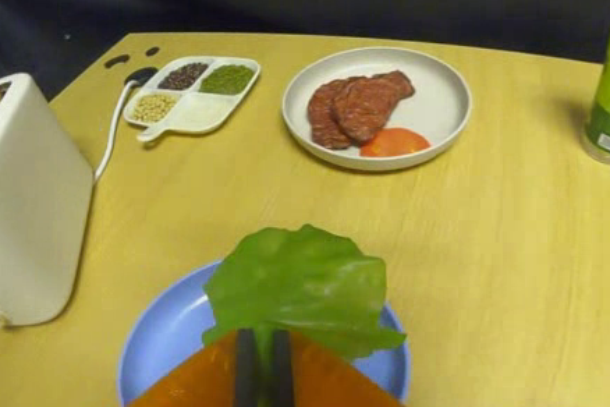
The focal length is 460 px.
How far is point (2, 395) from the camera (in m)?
0.30
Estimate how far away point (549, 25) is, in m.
0.52
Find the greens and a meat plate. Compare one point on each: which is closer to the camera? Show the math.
Greens: at (302, 289), depth ≈ 15.9 cm
Meat plate: at (439, 108), depth ≈ 46.0 cm
Compare the depths: 15.9 < 46.0
Answer: greens
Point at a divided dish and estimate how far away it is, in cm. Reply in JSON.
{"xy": [195, 94], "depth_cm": 54.7}
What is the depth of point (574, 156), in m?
0.38
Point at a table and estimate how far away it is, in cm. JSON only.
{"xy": [550, 268], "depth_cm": 30.3}
